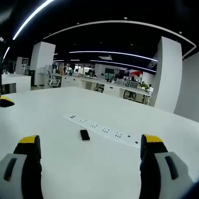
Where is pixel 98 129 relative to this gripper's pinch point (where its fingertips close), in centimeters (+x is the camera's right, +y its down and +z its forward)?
(0.0, 3.8, 13.3)

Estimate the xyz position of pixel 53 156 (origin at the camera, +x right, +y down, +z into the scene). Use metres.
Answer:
(-0.088, 0.114, 0.128)

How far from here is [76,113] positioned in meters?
0.34

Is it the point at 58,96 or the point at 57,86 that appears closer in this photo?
the point at 58,96

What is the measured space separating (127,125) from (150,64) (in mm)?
5828

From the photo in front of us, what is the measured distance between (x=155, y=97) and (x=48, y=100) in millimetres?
2441

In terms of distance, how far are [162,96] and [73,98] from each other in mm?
2275

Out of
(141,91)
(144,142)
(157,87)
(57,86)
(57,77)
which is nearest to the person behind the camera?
(144,142)

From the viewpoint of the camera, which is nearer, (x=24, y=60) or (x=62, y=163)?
(x=62, y=163)

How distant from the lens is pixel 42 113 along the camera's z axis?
0.881ft

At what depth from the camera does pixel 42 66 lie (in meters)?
3.68

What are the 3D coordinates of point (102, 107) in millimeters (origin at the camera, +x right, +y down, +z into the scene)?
(19, 44, 457)

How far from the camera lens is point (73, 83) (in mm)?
2586

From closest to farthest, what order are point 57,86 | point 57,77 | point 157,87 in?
point 157,87 < point 57,86 < point 57,77

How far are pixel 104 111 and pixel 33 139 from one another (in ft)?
1.16

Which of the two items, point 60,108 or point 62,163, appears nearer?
point 62,163

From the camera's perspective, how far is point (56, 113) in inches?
11.80

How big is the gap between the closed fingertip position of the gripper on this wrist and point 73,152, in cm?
8.2

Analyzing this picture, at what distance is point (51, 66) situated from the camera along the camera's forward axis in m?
3.31

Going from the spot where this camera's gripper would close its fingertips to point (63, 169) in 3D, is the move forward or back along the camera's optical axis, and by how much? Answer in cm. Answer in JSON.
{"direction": "back", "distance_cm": 2.2}

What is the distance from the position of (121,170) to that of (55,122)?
9.00 inches

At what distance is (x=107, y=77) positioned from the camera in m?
4.88

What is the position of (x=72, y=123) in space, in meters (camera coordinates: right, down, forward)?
(-0.086, 0.077, 0.264)

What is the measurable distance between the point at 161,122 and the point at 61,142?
48.0 centimetres

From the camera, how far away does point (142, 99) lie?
13.527ft

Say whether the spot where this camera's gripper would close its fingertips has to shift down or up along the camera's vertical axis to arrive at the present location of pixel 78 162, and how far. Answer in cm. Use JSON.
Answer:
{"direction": "down", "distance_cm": 6.8}

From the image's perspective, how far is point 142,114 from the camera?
1.519ft
